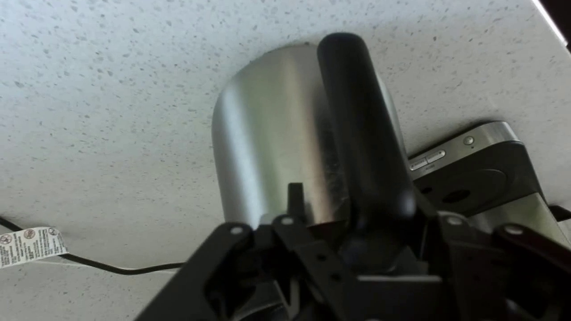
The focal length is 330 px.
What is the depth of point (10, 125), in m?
0.269
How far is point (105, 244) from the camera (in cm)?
47.9
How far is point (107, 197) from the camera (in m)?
0.374
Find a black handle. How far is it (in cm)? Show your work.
Pixel: (373, 163)
Edge pixels: (334, 135), (391, 122)
Span in the image = sqrt((391 - 334)**2 + (135 - 122)**2) = 58 px
Actual span ~ 2.8 cm
Depth = focal length * actual span / span in the image = 330 * 2.8 / 58 = 15.9 cm
